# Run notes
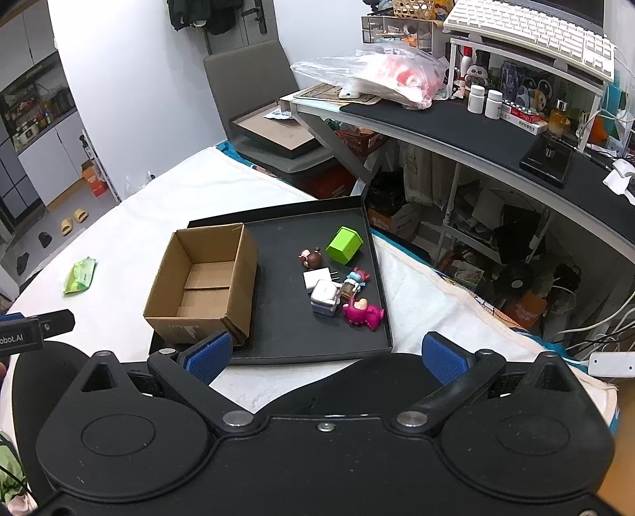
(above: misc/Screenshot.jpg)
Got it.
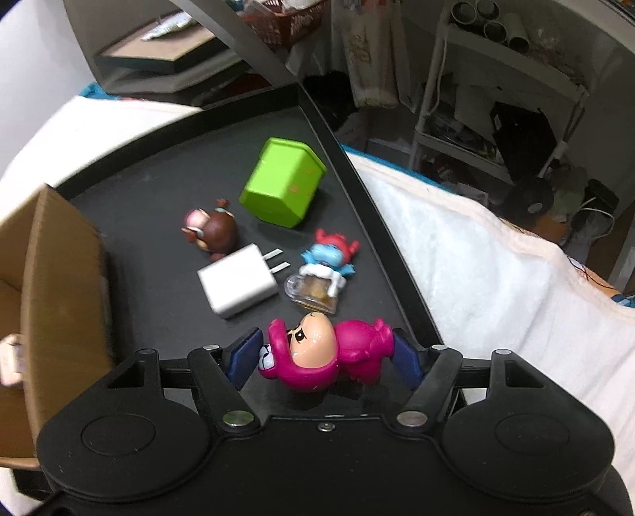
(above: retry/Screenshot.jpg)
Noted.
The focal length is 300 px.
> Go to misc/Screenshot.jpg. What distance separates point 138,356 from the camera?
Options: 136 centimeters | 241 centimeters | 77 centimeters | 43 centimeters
43 centimeters
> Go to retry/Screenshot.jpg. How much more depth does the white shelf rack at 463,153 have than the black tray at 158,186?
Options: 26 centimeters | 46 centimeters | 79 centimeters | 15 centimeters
26 centimeters
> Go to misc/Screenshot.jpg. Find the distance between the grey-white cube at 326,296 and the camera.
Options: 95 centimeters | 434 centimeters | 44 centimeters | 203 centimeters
44 centimeters
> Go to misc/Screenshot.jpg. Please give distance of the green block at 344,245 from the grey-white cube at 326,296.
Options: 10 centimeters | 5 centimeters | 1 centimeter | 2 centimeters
10 centimeters
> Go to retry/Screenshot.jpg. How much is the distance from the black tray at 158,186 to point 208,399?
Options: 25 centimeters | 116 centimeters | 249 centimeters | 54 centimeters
25 centimeters
